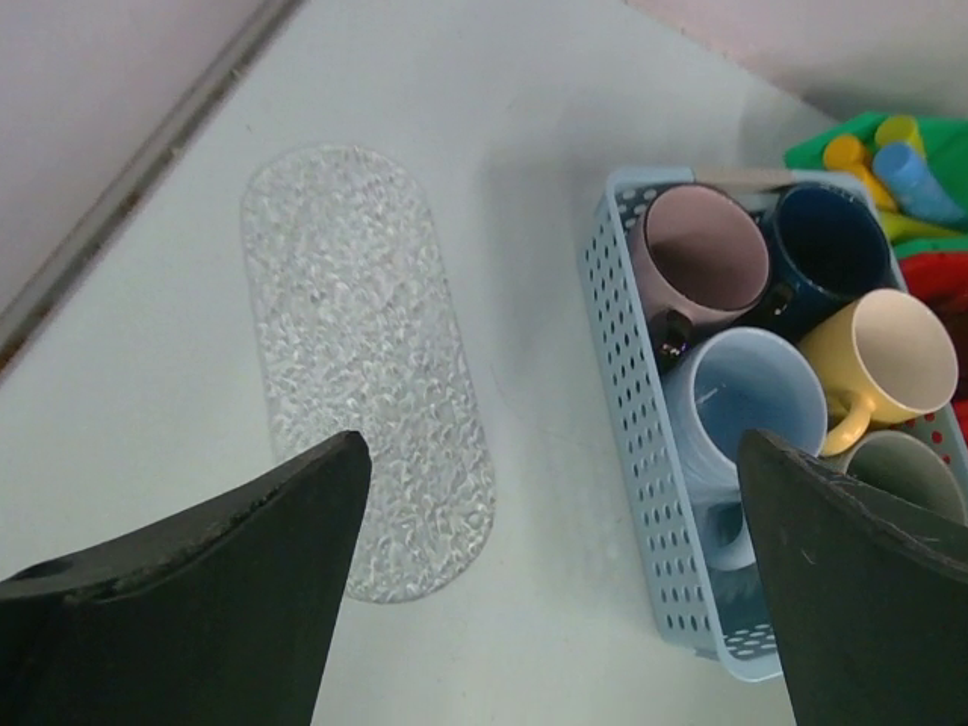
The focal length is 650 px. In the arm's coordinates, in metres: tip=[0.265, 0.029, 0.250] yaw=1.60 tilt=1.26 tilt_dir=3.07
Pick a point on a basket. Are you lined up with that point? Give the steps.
Basket: at (714, 619)
Spot straight below the gripper: (430, 549)
Gap right in the picture ≈ 0.131 m
Gap up in the picture ≈ -0.038 m
Picture right, in the arm's axes = (cos(yaw), sin(yaw)) = (cos(1.60), sin(1.60)) = (-0.029, 1.000)
Picture up, in the arm's axes = (-sin(yaw), cos(yaw)) = (-1.000, -0.029)
Move = gap right × picture right + gap up × picture up = 0.131 × (-0.029, 1.000) + (-0.038) × (-1.000, -0.029) = (0.034, 0.132) m
New position = tip + move = (0.265, 0.029) + (0.034, 0.132) = (0.299, 0.161) m
Length of the move = √(0.034² + 0.132²) = 0.136 m
Lined up (within 0.02 m)? 0.136 ≥ 0.02, so no
